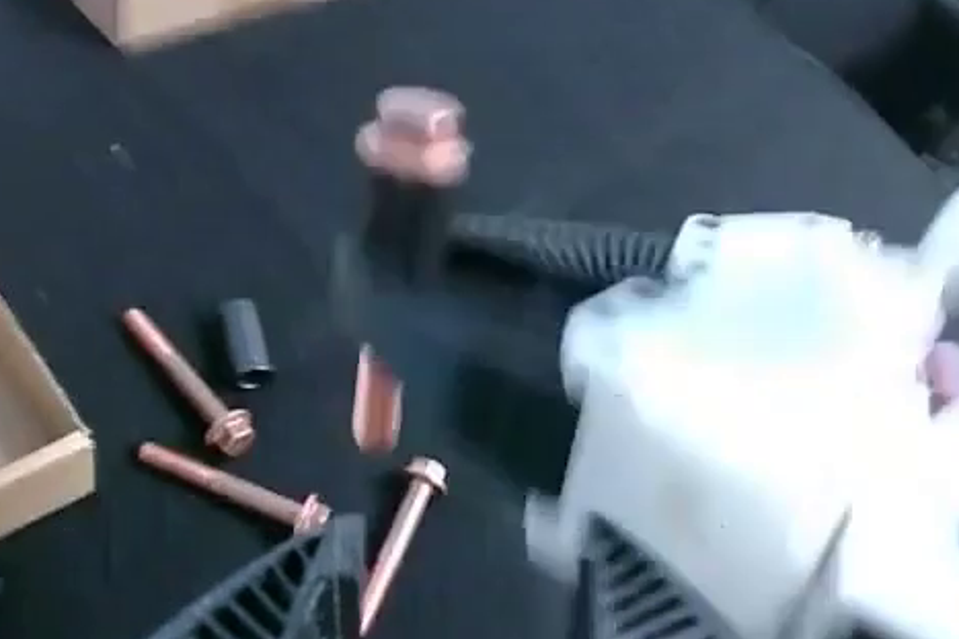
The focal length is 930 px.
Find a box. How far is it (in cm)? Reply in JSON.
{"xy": [9, 475], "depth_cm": 32.4}
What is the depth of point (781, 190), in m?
0.600
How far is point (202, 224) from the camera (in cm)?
44.7
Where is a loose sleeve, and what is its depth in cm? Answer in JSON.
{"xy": [247, 340], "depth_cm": 40.7}
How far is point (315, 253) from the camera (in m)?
0.457
